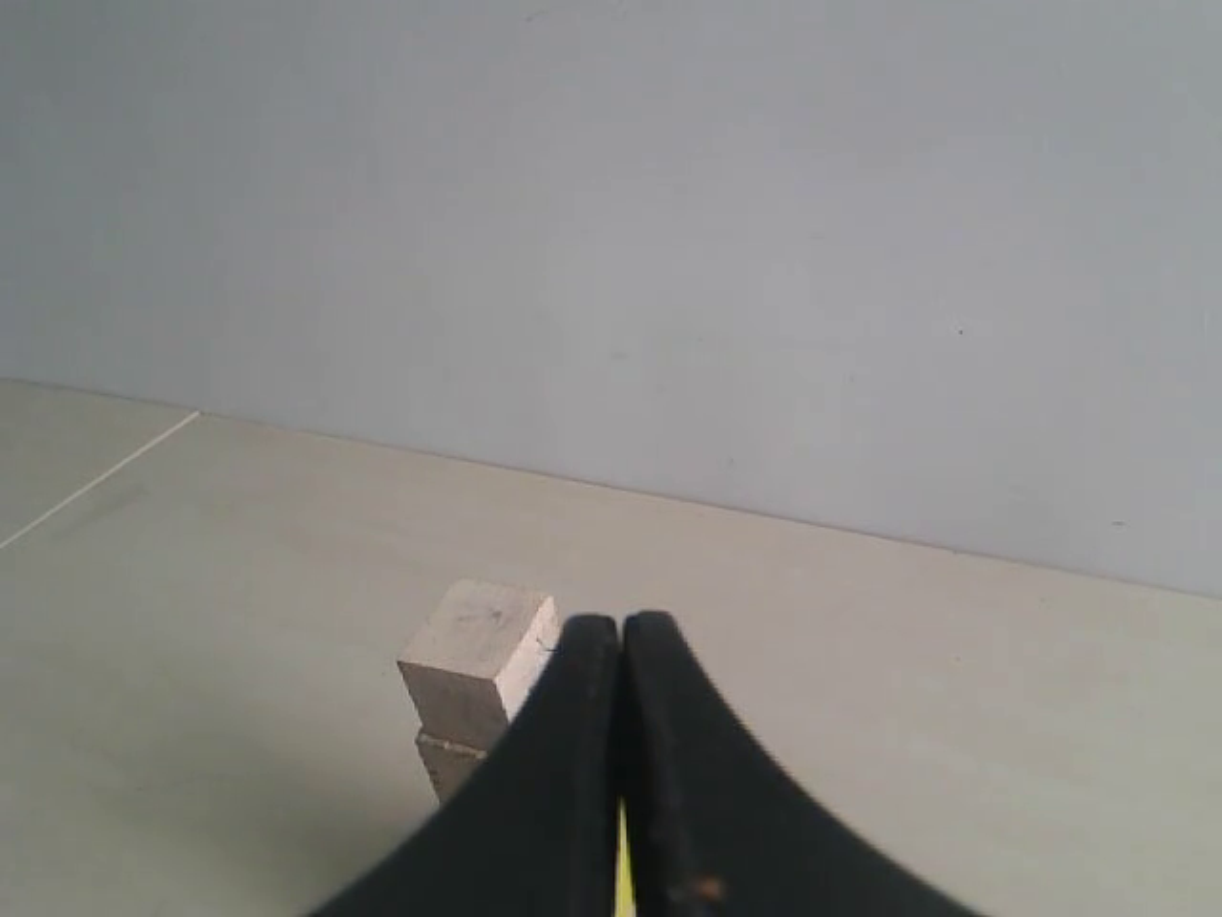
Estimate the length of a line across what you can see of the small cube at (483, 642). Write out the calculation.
Actual span ≈ 5.9 cm
Edge pixels: (428, 734), (517, 587)
Span in the image = sqrt((517 - 428)^2 + (734 - 587)^2) = 172 px
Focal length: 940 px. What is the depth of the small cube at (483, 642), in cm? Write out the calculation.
Depth = focal length * actual span / span in the image = 940 * 5.9 / 172 = 32.2 cm
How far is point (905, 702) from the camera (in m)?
0.547
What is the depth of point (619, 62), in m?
0.565
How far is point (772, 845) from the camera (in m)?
0.068
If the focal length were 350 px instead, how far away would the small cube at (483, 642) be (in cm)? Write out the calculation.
Depth = focal length * actual span / span in the image = 350 * 5.9 / 172 = 12.0 cm
